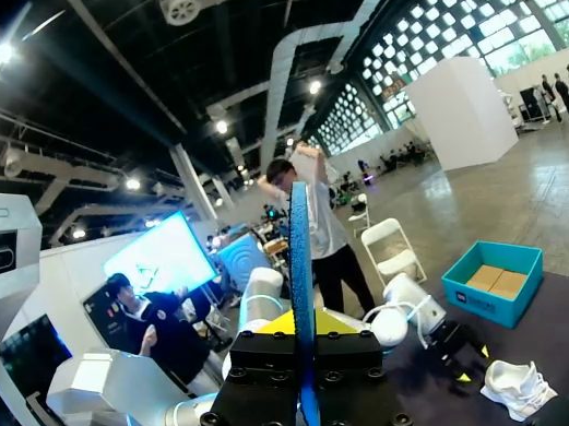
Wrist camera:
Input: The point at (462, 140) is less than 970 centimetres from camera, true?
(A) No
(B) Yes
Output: B
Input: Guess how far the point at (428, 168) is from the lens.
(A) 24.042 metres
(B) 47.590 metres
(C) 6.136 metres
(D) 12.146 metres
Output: C
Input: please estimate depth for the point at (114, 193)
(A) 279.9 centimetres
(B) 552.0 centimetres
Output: B
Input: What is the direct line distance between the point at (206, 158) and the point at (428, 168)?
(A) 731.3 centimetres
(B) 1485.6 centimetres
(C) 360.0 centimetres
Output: A
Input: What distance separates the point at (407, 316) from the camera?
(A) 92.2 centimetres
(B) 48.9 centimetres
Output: B
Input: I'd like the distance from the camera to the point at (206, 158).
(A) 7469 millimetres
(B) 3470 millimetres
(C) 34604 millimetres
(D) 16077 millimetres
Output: A
